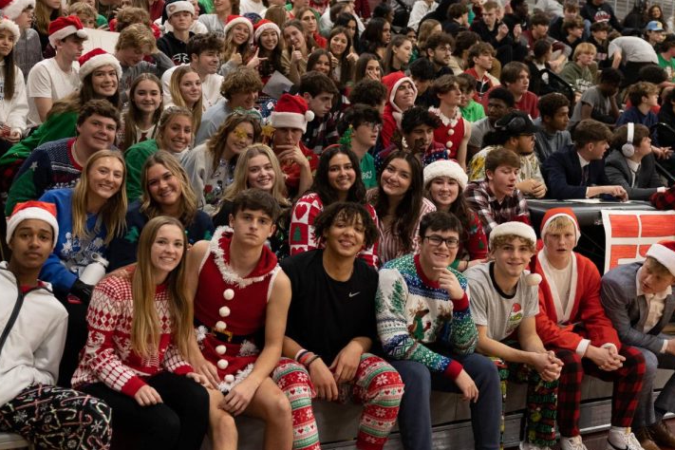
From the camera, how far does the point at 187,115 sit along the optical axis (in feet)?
15.4

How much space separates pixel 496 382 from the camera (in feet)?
13.2

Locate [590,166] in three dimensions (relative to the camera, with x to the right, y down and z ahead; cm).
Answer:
(159, -37, 618)

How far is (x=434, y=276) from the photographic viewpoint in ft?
13.2

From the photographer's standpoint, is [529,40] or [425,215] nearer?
[425,215]

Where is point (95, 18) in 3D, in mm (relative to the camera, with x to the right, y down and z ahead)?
(-1683, -1435, 6734)

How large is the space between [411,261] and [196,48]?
2.59 metres

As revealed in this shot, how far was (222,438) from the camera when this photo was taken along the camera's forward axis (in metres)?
3.37

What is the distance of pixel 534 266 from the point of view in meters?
4.68

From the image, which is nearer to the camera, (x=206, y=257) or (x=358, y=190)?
(x=206, y=257)

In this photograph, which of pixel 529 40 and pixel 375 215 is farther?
pixel 529 40

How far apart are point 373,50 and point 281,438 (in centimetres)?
527

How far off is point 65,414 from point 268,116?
3260 mm

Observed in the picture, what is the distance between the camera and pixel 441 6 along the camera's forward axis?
1064 cm

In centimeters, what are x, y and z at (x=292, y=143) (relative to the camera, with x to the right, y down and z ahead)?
(-23, -42, 508)

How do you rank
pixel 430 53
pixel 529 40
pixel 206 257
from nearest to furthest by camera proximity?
pixel 206 257, pixel 430 53, pixel 529 40

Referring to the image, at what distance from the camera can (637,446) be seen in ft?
15.0

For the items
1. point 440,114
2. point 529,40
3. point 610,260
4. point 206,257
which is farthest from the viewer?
point 529,40

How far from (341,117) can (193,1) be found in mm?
2960

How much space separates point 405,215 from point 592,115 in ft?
13.9

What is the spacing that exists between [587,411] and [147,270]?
2466 millimetres

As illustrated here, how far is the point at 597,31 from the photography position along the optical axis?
1185 cm

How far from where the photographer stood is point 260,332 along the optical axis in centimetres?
378
